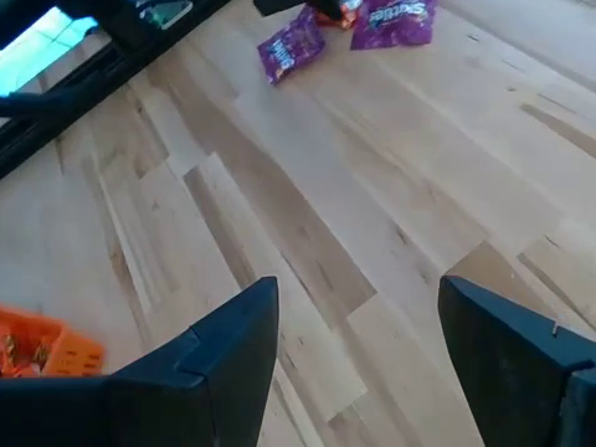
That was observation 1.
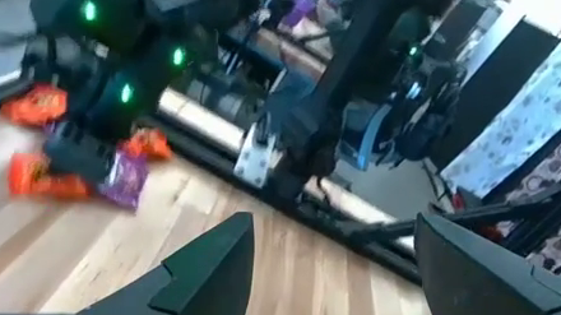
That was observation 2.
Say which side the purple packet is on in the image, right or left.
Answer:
left
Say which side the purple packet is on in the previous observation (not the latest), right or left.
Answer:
right
